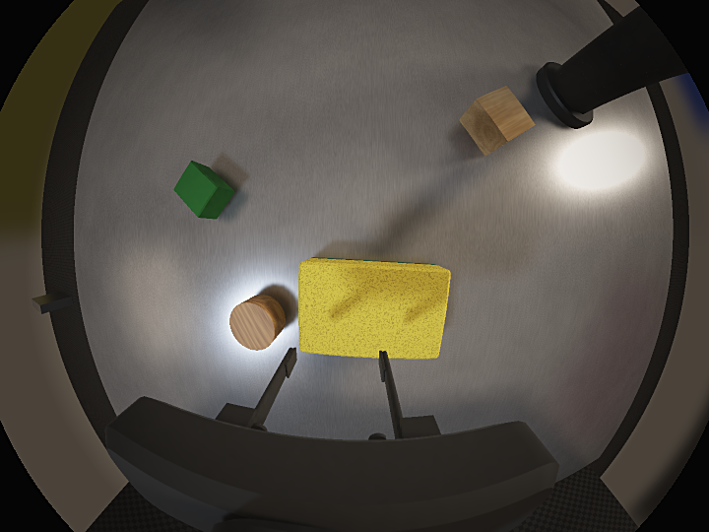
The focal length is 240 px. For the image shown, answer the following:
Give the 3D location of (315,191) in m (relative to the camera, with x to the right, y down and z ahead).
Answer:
(-0.033, -0.063, 0.195)

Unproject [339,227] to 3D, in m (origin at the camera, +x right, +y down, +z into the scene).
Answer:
(-0.013, -0.032, 0.198)

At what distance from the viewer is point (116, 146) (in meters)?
0.196

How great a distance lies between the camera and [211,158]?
0.639 ft

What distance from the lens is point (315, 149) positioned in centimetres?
19.1

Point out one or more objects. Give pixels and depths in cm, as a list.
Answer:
- block (203, 190): 16.8 cm
- sponge (371, 307): 16.8 cm
- cylinder (257, 321): 18.2 cm

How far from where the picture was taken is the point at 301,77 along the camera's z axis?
0.594 feet

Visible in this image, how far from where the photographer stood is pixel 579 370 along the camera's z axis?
8.11 inches

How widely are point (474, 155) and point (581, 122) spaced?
0.554ft

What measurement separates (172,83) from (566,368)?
0.634 meters

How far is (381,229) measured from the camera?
0.197m

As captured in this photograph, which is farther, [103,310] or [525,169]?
[103,310]

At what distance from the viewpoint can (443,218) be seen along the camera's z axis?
0.193 meters

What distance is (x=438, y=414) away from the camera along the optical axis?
21.8 centimetres

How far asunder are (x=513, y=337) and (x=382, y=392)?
0.147m

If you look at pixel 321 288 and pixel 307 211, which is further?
pixel 307 211

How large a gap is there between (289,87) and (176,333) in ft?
0.965
